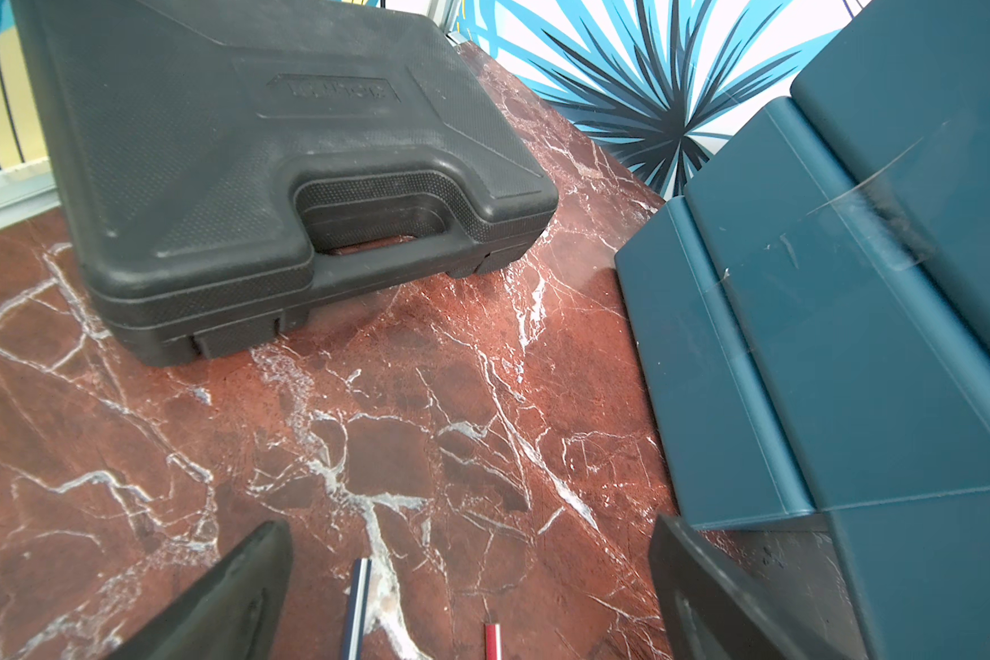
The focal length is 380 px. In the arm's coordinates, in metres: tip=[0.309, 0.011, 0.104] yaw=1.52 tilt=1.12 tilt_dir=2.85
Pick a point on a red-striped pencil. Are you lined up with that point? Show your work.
Red-striped pencil: at (491, 628)
Spot straight below the gripper: (376, 558)
Gap right in the image ~ 0.052 m
Gap up in the image ~ -0.023 m
Image right, in the arm's axes = (cos(yaw), sin(yaw)) = (cos(1.52), sin(1.52)) = (0.051, 0.999)
Image up, in the arm's axes = (-sin(yaw), cos(yaw)) = (-0.999, 0.051)
Move = gap right * image right + gap up * image up = 0.052 * (0.051, 0.999) + (-0.023) * (-0.999, 0.051) = (0.026, 0.051) m
Target = tip + move = (0.309, 0.011) + (0.026, 0.051) = (0.335, 0.062) m
Length of the move = sqrt(0.026**2 + 0.051**2) = 0.057 m
Lined up (within 0.02 m)? 0.057 >= 0.02, so no
